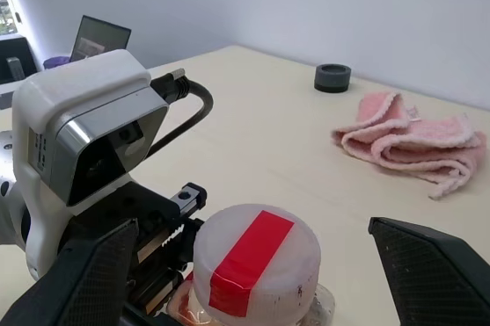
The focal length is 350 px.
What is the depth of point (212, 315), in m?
0.113
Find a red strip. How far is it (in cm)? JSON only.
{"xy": [245, 262], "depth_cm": 10.7}
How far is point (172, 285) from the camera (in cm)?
17.5
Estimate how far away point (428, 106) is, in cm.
56.9
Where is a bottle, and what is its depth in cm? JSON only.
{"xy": [255, 301], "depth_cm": 10.2}
